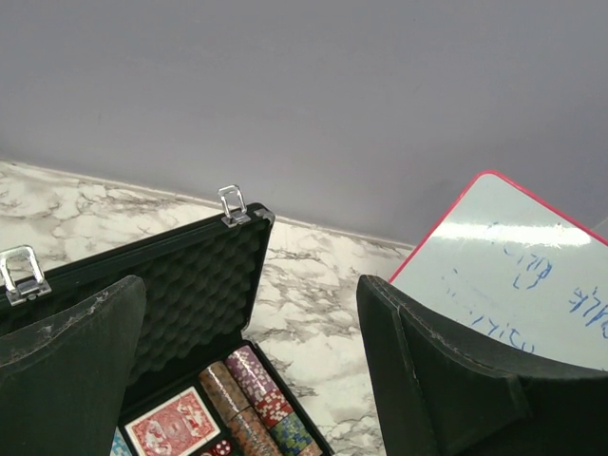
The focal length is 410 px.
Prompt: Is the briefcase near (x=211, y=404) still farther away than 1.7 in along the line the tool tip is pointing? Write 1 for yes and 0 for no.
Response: 1

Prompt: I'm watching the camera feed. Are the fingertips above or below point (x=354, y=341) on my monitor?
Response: The fingertips appear above point (x=354, y=341) in the 2D image.

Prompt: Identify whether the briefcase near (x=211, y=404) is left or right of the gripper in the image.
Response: Left, as far as I can tell.

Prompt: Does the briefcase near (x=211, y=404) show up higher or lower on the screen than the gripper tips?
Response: In the photo, the briefcase near (x=211, y=404) appears lower than the gripper tips.

